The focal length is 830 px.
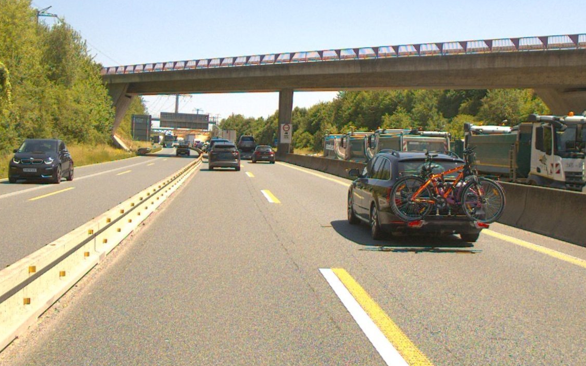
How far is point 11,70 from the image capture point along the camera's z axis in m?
48.4

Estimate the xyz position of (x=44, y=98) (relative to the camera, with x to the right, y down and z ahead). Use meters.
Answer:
(-17.72, -5.71, 58.65)

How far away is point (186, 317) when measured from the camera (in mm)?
7409

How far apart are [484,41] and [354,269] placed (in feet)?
190

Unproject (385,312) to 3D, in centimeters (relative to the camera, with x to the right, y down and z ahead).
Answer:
(85, 113, 779)

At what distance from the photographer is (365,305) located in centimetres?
811

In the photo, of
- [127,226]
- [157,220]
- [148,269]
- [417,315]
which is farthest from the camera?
[157,220]

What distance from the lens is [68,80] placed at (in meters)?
68.8

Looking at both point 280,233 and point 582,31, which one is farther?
point 582,31

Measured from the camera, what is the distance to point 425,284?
9.40 m

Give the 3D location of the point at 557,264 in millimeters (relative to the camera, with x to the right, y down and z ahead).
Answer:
(3505, 1027, 11295)

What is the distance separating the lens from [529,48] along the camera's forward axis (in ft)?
205

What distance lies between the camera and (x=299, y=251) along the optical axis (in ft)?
39.7

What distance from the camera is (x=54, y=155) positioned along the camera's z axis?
31085 mm

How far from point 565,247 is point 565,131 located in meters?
12.6

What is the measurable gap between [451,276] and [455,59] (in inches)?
2342

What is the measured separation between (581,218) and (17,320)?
36.0 ft

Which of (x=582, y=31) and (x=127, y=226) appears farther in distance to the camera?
(x=582, y=31)

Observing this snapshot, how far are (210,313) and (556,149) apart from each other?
64.1 feet

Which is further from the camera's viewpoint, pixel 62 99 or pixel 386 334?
pixel 62 99

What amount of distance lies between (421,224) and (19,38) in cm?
5098

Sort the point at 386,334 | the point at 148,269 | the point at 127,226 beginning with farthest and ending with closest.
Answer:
the point at 127,226
the point at 148,269
the point at 386,334

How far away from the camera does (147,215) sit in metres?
16.7
